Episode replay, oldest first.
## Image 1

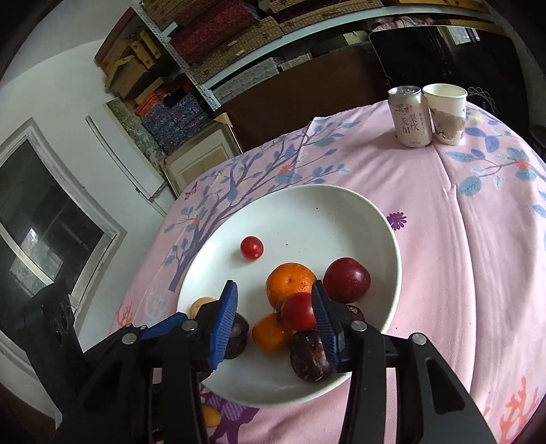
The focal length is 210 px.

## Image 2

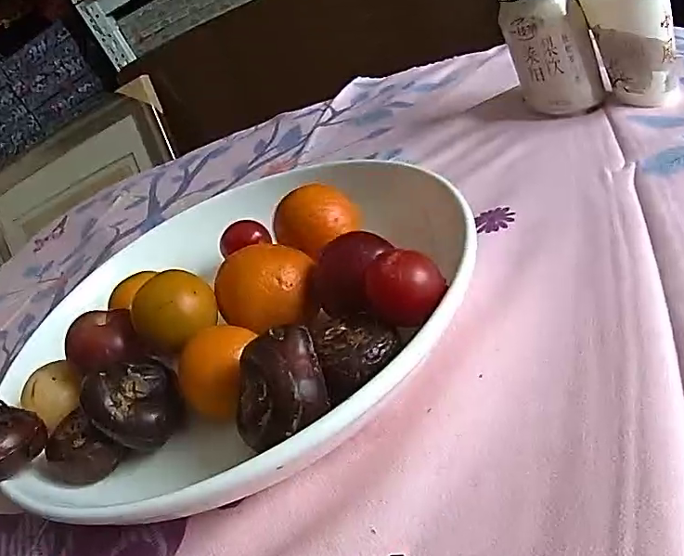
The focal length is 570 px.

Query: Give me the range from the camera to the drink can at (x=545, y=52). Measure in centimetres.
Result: 36.2 centimeters
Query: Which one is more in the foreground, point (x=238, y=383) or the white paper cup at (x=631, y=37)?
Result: point (x=238, y=383)
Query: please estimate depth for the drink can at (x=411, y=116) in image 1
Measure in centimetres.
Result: 21.7 centimeters
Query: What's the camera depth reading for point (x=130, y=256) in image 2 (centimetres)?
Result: 35.6 centimeters
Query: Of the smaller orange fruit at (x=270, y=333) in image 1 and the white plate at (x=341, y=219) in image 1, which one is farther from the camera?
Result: the white plate
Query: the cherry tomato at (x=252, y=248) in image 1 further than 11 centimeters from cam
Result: yes
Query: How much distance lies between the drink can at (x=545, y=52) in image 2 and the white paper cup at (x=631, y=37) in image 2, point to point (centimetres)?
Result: 6.4 centimeters
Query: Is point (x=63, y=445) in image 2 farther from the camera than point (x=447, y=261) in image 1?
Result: yes
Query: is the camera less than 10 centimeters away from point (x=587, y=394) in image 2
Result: no
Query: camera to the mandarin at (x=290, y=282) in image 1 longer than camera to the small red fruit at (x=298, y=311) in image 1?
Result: yes
